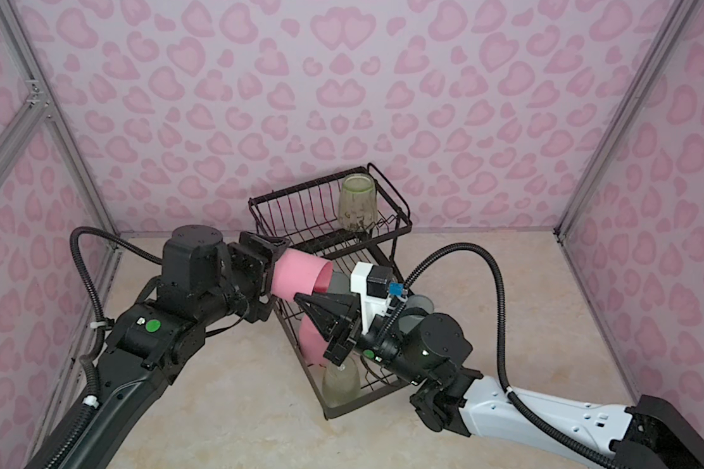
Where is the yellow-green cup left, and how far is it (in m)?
(358, 192), 0.912 m
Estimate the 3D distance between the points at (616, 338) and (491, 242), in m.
0.35
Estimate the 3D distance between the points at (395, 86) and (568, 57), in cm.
33.4
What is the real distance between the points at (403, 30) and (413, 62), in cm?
6.6
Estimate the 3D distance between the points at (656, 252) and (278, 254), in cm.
80.8
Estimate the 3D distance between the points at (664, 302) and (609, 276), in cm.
17.4
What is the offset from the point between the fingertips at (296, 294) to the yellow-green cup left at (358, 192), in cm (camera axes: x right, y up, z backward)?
10.9, 18.6, -25.2
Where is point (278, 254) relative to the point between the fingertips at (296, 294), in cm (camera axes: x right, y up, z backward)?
-2.4, 5.5, 2.2
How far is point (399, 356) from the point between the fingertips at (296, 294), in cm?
16.3
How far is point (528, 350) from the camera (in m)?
1.01
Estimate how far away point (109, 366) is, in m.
0.47
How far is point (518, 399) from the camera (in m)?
0.55
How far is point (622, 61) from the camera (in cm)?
92.4
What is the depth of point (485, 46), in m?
0.91
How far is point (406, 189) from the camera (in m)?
1.17
